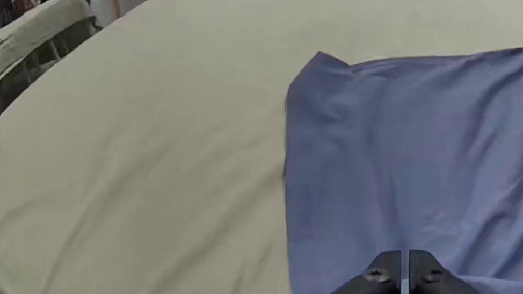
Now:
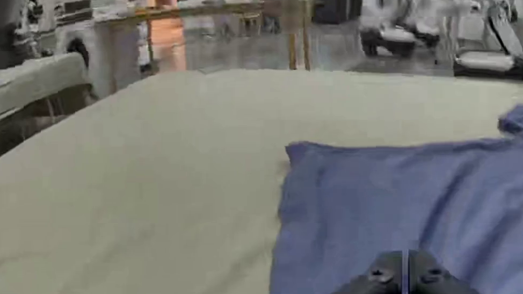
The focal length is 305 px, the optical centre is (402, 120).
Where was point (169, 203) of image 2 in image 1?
[176, 125]
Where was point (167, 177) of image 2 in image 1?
[173, 97]
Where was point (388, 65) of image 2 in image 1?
out of view
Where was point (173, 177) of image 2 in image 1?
[179, 96]
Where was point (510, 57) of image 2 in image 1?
out of view
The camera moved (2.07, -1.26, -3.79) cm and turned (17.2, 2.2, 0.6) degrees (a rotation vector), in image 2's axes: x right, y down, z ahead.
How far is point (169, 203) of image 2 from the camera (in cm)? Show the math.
Same point in image 1: (176, 125)
Lens distortion: too large to triangulate
Depth ~ 33.6 cm
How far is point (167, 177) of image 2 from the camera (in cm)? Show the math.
Same point in image 1: (173, 97)
Lens distortion: too large to triangulate
Depth ~ 39.4 cm
